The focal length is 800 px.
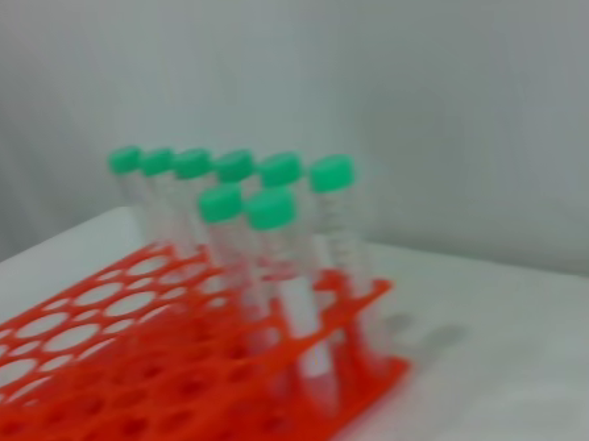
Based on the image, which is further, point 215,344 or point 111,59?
point 111,59

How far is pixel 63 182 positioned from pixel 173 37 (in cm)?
31.3

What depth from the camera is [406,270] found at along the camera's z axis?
20.68 inches

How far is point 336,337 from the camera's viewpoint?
38.9cm

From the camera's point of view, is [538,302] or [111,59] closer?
[538,302]

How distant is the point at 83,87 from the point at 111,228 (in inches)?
5.44

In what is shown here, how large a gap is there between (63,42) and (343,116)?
1.118 feet

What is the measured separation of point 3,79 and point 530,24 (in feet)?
2.09

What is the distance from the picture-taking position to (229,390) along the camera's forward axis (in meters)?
0.34

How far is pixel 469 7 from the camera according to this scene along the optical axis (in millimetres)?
454

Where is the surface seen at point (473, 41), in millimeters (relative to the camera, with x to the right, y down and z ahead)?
(103, -103, 462)

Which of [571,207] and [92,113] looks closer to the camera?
[571,207]

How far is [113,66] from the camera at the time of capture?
73.3 cm

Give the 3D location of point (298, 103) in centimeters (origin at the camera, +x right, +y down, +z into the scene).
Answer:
(0.3, -8.5, 58.6)

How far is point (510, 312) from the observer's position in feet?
1.45

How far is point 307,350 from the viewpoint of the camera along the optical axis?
35.5 centimetres

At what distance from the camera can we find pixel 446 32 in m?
0.47

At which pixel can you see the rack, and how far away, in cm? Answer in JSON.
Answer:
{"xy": [102, 439], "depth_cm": 33.7}
